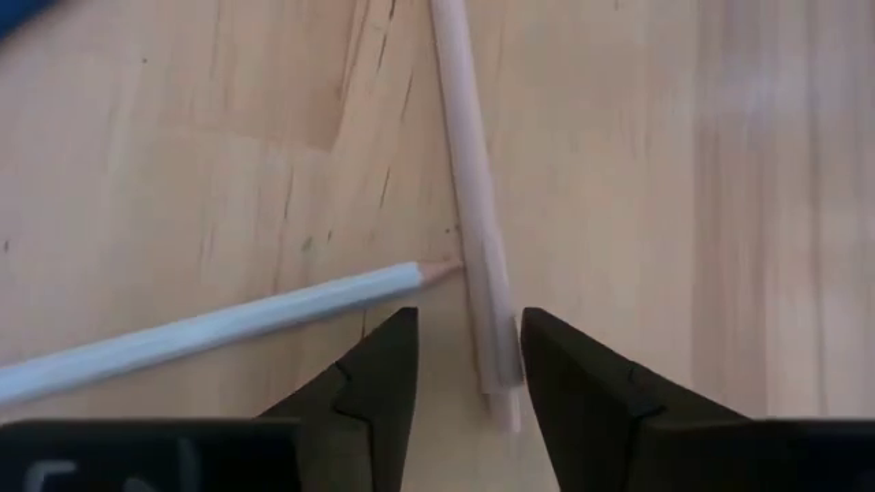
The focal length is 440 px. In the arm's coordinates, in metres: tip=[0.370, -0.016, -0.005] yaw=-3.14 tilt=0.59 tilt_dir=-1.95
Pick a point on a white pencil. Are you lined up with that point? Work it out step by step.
White pencil: at (205, 335)
Going straight down, the gripper lands at: (473, 324)
Gap right in the picture ≈ -0.061 m
Gap up in the picture ≈ -0.003 m
Picture right, in the arm's axes = (cos(yaw), sin(yaw)) = (cos(-3.14), sin(-3.14)) = (-1.000, -0.002)
Picture up, in the arm's axes = (-sin(yaw), cos(yaw)) = (0.002, -1.000)
Move = gap right × picture right + gap up × picture up = -0.061 × (-1.000, -0.002) + (-0.003) × (0.002, -1.000) = (0.061, 0.003) m
Target = tip + move = (0.370, -0.016) + (0.061, 0.003) = (0.431, -0.013) m
Length of the move = √(0.061² + 0.003²) = 0.061 m
Lined up (within 0.02 m)? 0.061 ≥ 0.02, so no
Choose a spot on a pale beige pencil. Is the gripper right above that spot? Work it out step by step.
Pale beige pencil: at (470, 234)
Going straight down, the gripper lands at: (473, 324)
Gap right in the picture ≈ -0.001 m
Gap up in the picture ≈ 0.023 m
Picture right, in the arm's axes = (cos(yaw), sin(yaw)) = (cos(-3.14), sin(-3.14)) = (-1.000, -0.002)
Picture up, in the arm's axes = (-sin(yaw), cos(yaw)) = (0.002, -1.000)
Move = gap right × picture right + gap up × picture up = -0.001 × (-1.000, -0.002) + 0.023 × (0.002, -1.000) = (0.001, -0.023) m
Target = tip + move = (0.370, -0.016) + (0.001, -0.023) = (0.371, -0.039) m
Length of the move = √(0.001² + (-0.023)²) = 0.023 m
Lined up (within 0.02 m)? 0.023 ≥ 0.02, so no
